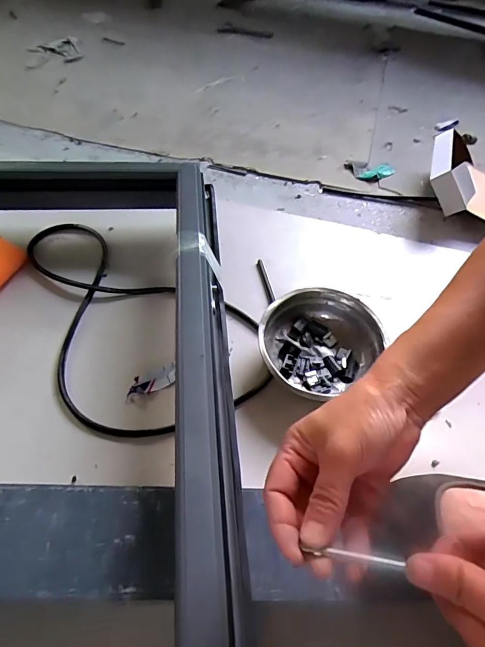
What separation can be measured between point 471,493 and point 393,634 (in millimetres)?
164

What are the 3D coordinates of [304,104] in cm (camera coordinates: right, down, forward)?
(17.7, -62.2, 114.2)

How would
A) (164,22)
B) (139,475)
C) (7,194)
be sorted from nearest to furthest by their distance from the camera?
(139,475) → (7,194) → (164,22)

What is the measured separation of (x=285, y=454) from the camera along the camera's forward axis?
28.4 centimetres

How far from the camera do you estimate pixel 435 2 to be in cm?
178.0

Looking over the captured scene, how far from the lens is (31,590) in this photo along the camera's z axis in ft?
1.22

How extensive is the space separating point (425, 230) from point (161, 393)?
25.04 inches

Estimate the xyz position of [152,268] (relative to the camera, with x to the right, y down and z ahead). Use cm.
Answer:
(-15.8, -9.6, 71.2)

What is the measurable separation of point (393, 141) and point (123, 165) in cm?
73.2

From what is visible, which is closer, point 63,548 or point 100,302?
point 63,548

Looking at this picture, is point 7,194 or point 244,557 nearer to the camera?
point 244,557

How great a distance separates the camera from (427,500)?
40.8 centimetres

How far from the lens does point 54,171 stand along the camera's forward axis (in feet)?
2.19

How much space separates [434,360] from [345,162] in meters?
0.80

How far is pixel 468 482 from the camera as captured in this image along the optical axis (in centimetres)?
41.8

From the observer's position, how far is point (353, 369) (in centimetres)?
59.6

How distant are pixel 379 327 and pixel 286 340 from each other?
0.14 m

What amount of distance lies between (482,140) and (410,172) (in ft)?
0.96

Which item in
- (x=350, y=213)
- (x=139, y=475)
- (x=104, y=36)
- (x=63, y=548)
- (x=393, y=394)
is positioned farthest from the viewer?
(x=104, y=36)

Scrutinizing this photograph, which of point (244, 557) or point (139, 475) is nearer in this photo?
point (244, 557)

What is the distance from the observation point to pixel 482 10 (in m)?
1.61

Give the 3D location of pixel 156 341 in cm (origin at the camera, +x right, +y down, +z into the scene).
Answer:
(-13.1, 2.7, 61.8)

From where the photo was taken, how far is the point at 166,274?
699 mm
